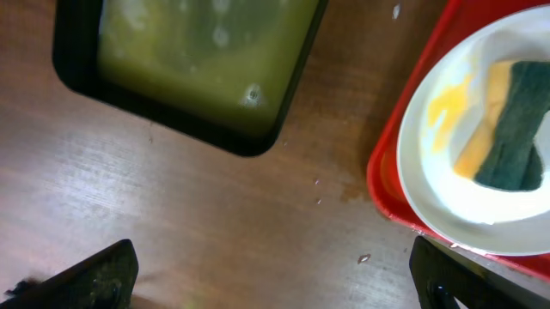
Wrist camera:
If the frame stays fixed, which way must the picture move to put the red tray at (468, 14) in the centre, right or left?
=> left
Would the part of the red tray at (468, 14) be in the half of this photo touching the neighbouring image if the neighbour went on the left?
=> no
